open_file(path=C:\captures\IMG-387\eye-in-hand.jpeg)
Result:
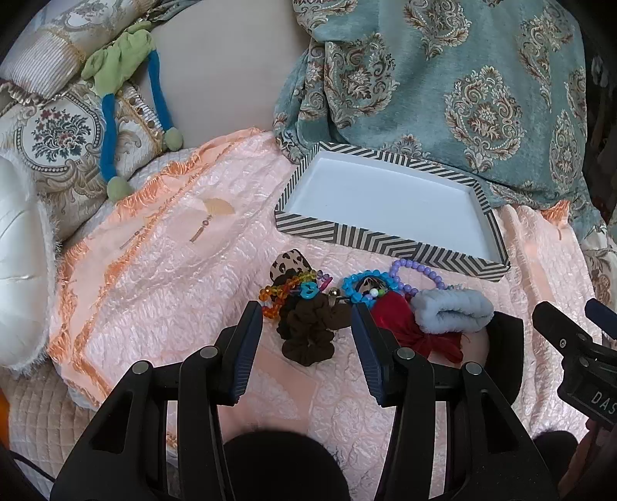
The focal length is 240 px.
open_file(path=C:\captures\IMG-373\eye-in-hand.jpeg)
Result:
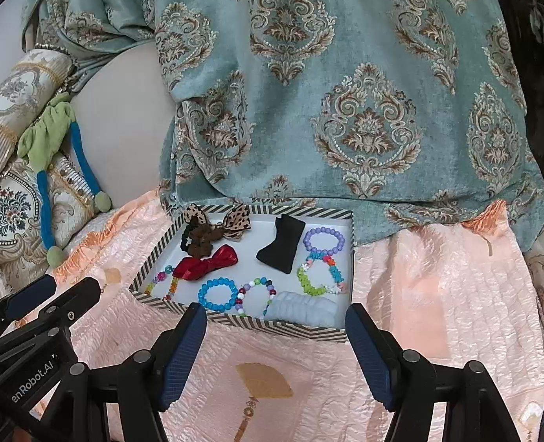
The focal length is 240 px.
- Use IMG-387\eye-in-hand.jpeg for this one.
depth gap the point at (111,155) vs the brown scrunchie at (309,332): 201 mm
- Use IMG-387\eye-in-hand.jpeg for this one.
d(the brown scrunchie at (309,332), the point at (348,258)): 117 mm
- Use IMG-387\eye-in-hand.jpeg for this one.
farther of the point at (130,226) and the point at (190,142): the point at (190,142)
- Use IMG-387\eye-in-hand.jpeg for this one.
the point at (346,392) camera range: 177 mm
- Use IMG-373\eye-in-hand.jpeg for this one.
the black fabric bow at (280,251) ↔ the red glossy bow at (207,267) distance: 117 mm
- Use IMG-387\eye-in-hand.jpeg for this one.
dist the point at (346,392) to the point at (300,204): 264 mm
